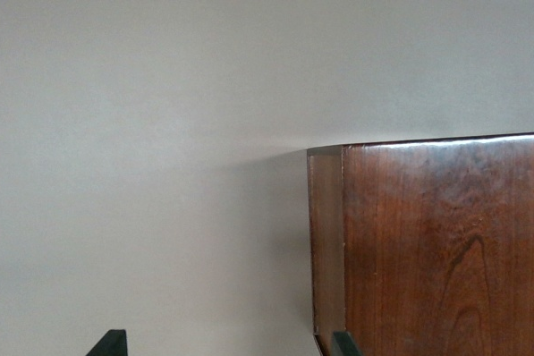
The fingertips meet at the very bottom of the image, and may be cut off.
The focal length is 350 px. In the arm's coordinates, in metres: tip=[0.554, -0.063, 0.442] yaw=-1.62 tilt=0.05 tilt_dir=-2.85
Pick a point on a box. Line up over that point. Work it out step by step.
Box: pixel (436, 269)
Going straight down, the gripper lands at: (240, 218)
Gap right in the picture: about 0.235 m
Gap up in the picture: about -0.037 m
Picture right, in the arm's axes = (cos(yaw), sin(yaw)) = (cos(-1.62), sin(-1.62)) = (-0.049, -0.999)
Picture up, in the arm's axes = (-sin(yaw), cos(yaw)) = (0.999, -0.049)
Move = gap right * picture right + gap up * picture up = 0.235 * (-0.049, -0.999) + (-0.037) * (0.999, -0.049) = (-0.048, -0.233) m
Target = tip + move = (0.554, -0.063) + (-0.048, -0.233) = (0.506, -0.296) m
Length of the move = sqrt((-0.048)^2 + (-0.233)^2) = 0.238 m
Lined up already (within 0.02 m)? 0.238 >= 0.02, so no
